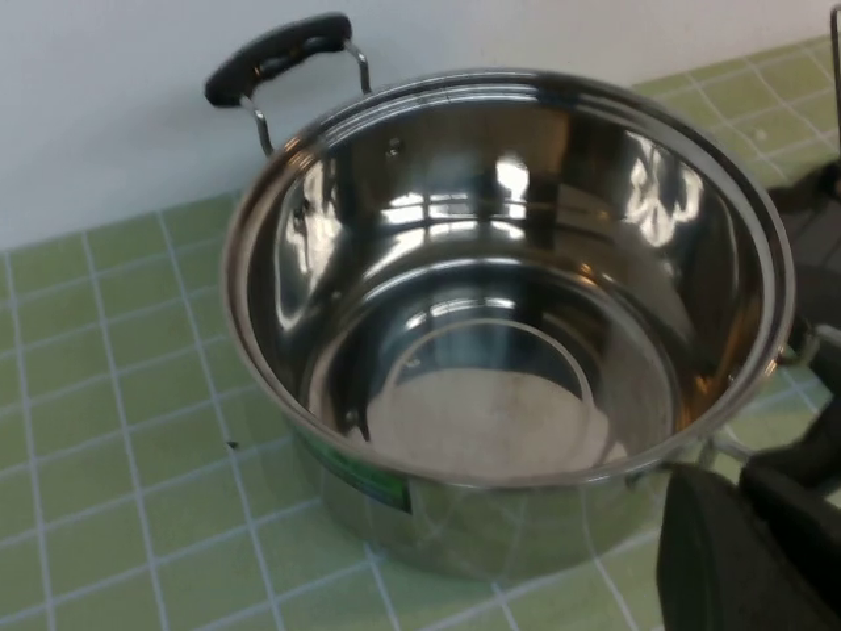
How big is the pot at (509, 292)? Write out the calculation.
Actual size ≈ 22.5 cm
Edge pixels: (224, 250), (756, 388)
Size in the image = sqrt((756 - 224)^2 + (388 - 250)^2) = 550 px
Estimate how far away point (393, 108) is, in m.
0.42
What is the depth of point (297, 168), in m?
0.40
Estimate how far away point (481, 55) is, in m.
0.55
